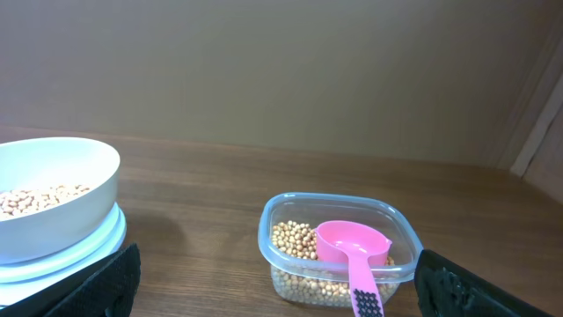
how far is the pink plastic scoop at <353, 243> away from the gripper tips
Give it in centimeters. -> About 24.2 cm
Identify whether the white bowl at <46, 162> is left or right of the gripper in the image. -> Left
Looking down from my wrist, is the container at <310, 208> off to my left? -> No
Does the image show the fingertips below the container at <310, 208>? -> Yes
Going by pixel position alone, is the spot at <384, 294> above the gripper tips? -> No
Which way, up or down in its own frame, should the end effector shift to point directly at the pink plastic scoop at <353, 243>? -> Down
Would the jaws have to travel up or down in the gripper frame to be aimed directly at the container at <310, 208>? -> Down
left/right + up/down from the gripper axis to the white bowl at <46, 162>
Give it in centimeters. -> Left: 28.6 cm, down: 7.7 cm
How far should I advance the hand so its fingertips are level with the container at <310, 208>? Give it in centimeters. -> About 21.7 cm
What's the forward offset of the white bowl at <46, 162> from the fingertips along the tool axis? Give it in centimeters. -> About 23.8 cm
